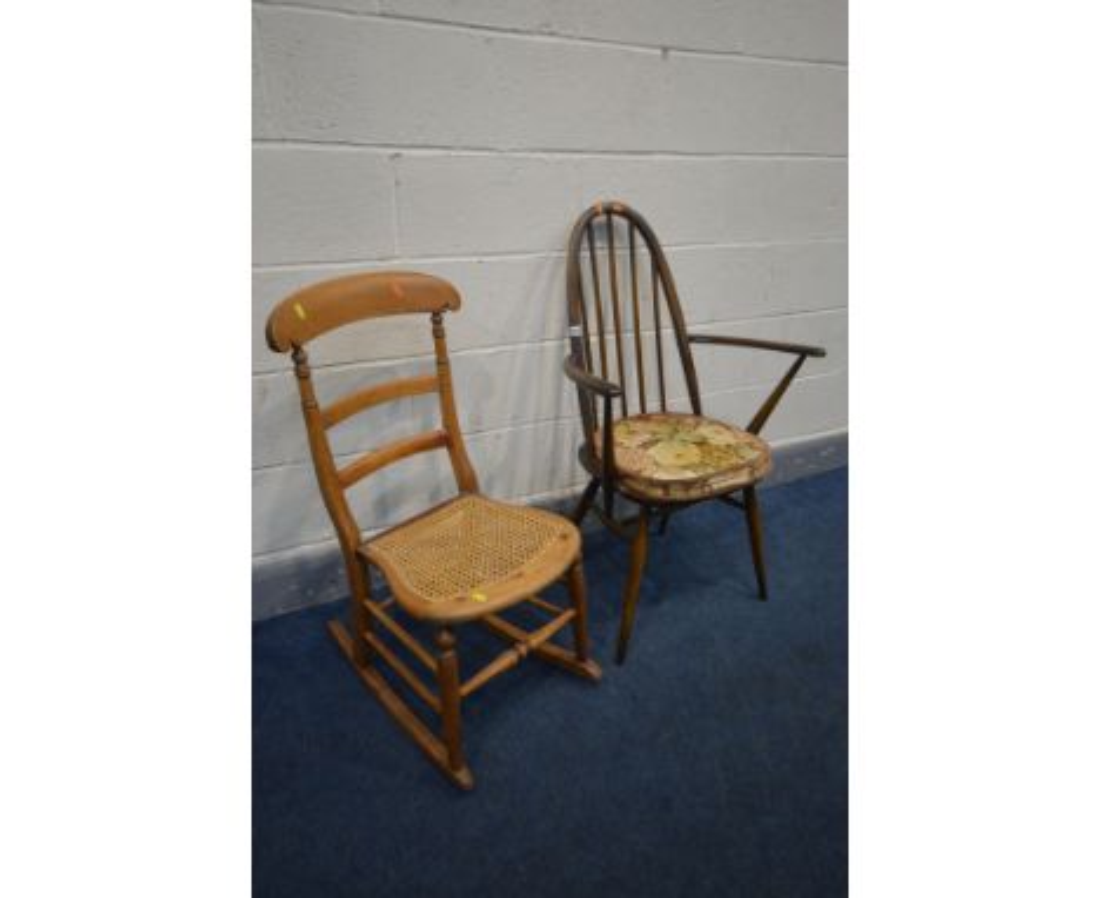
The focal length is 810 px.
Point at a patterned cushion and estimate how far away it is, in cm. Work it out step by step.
Position in the image: (685, 457)
Edges: (598, 450), (769, 461)
Size in pixels = sqrt((769 - 598)**2 + (461 - 450)**2) = 171 px
Physical size ~ 41.0 cm
Depth = focal length * physical size / size in pixels = 810 * 41.0 / 171 = 194.2 cm
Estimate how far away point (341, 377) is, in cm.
198.5
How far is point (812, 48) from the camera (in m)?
2.352
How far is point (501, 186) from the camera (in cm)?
200.7
